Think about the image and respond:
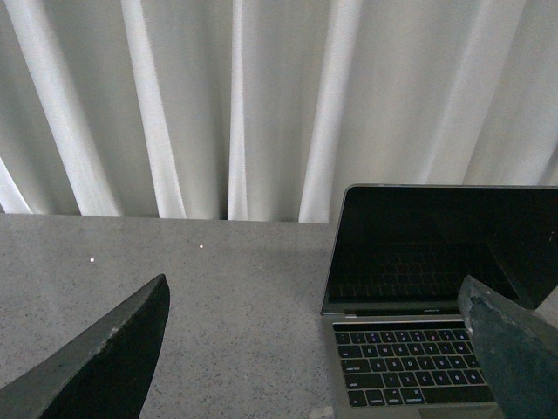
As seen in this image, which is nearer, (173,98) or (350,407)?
(350,407)

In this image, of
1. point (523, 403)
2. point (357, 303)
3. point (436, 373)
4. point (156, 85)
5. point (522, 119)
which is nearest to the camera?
point (523, 403)

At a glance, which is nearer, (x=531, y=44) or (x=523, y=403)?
(x=523, y=403)

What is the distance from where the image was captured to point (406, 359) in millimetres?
398

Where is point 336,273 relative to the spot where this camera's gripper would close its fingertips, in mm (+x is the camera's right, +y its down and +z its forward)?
(58, 45, 294)

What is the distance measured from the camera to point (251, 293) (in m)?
0.489

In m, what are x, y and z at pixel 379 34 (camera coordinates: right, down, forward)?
(0.143, -0.254, 0.485)

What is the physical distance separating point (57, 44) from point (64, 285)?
0.328m

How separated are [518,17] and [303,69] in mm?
285

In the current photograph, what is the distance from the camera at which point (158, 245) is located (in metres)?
0.569

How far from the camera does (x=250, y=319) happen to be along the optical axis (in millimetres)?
451

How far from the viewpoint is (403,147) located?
0.591 m

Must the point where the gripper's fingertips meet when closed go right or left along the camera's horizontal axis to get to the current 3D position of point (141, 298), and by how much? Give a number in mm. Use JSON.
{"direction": "left", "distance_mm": 42}

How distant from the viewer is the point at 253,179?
23.09 inches

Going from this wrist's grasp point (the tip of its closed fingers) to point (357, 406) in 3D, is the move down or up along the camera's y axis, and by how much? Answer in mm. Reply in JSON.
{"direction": "down", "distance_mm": 173}

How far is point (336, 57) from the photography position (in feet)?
1.540

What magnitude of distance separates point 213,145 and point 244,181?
0.079 m

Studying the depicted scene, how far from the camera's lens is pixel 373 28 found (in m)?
0.478

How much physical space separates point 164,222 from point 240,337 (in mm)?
289

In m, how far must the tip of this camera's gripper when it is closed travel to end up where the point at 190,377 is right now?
0.336

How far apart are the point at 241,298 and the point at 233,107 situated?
0.275 meters

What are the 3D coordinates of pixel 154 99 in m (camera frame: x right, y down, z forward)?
(-0.176, -0.164, 0.494)

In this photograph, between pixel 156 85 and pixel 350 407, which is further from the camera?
pixel 156 85

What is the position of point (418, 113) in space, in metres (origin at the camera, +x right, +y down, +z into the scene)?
(0.224, -0.161, 0.551)

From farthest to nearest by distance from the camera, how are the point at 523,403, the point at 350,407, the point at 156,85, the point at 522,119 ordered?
the point at 522,119, the point at 156,85, the point at 350,407, the point at 523,403

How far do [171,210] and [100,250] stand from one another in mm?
133

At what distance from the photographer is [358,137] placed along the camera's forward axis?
0.573 metres
